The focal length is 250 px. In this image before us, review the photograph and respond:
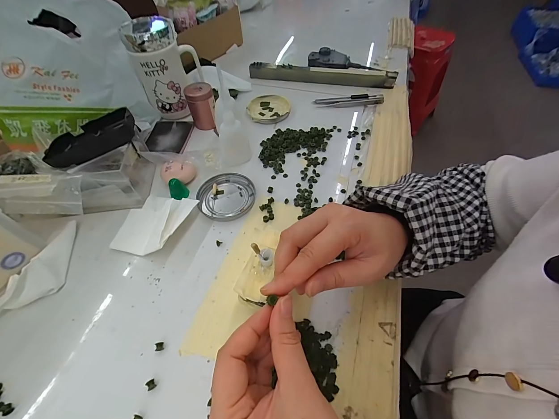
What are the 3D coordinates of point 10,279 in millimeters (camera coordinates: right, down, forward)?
(-299, 78, 281)

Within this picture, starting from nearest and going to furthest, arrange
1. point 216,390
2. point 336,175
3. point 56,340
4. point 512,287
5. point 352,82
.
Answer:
1. point 216,390
2. point 512,287
3. point 56,340
4. point 336,175
5. point 352,82

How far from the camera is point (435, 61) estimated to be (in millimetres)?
1372

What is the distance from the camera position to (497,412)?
179mm

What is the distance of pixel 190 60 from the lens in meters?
0.425

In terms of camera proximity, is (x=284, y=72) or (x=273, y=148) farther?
(x=284, y=72)

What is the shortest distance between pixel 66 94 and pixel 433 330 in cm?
64.5

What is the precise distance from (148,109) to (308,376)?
18.54 inches

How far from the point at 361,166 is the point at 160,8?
0.501 meters

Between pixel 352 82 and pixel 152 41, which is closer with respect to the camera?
pixel 152 41

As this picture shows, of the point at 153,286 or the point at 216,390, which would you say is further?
the point at 153,286

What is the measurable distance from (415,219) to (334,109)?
0.326 metres

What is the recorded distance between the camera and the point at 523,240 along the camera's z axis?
0.237 m

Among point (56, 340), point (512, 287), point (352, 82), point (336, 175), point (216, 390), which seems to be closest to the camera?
point (216, 390)

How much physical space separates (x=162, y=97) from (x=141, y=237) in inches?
10.03

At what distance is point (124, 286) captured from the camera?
28.3 cm

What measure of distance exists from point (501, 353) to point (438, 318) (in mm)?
188

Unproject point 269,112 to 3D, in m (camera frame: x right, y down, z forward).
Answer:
(-0.018, -0.181, 0.469)

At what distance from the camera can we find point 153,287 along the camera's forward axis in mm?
282

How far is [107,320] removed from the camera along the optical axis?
26.2 cm

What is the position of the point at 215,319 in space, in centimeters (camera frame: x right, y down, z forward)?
(-6.6, 11.3, 26.0)

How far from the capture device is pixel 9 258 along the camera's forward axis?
277 mm

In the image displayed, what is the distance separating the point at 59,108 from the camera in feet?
1.272
